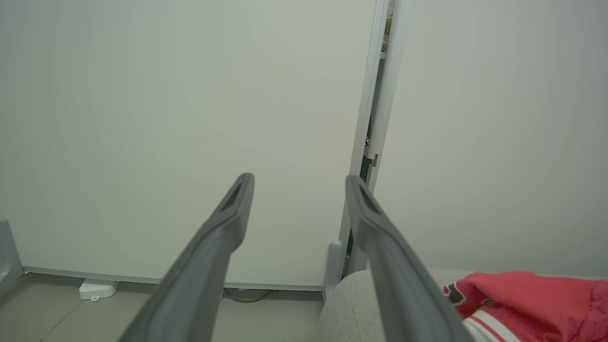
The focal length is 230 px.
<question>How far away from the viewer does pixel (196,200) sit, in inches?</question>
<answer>about 24.0 in</answer>
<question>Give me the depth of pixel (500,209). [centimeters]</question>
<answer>about 67.7 cm</answer>
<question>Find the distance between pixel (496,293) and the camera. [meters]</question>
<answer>about 0.198 m</answer>
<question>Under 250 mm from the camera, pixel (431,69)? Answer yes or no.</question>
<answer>no</answer>
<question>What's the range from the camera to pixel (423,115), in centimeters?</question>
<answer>about 58.2 cm</answer>
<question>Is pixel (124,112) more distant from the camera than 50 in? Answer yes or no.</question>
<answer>no</answer>
